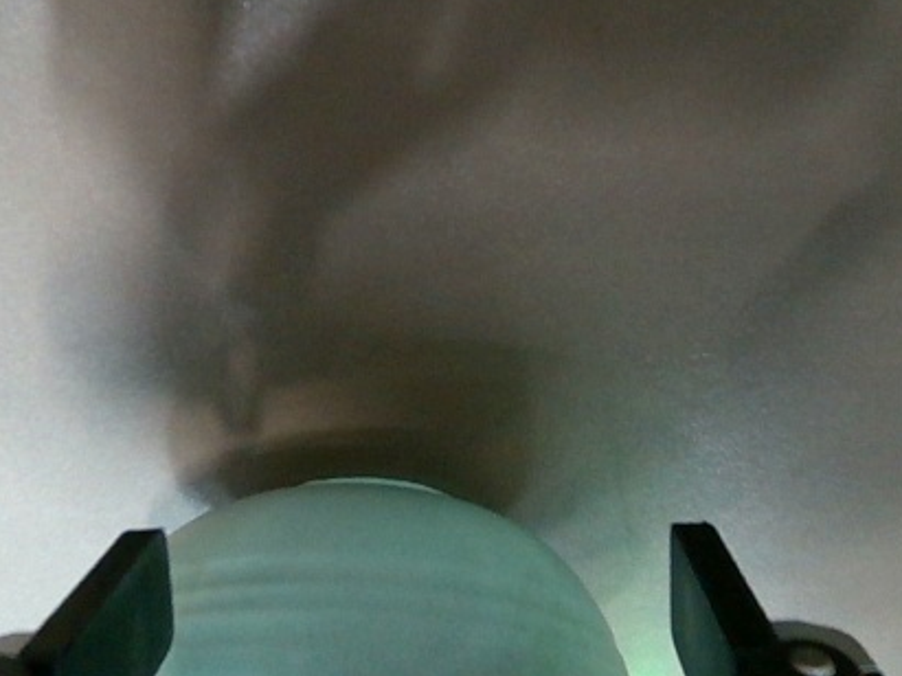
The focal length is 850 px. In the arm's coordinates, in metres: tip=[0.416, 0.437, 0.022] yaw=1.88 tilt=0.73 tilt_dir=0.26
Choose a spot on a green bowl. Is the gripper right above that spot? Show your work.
Green bowl: pixel (365, 620)
Spot straight below the gripper: (423, 534)
Offset right in the picture ≈ -0.009 m
Offset up in the picture ≈ 0.004 m
Picture right, in the arm's axes = (cos(yaw), sin(yaw)) = (cos(1.88), sin(1.88)) = (-0.304, 0.953)
Picture up, in the arm's axes = (-sin(yaw), cos(yaw)) = (-0.953, -0.304)
Move = offset right · picture right + offset up · picture up = -0.009 · (-0.304, 0.953) + 0.004 · (-0.953, -0.304) = (-0.001, -0.010) m
Target = tip + move = (0.416, 0.437) + (-0.001, -0.010) = (0.415, 0.427) m
Length of the move = √((-0.001)² + (-0.010)²) = 0.010 m
Lined up (within 0.02 m)? 0.010 < 0.02, so yes
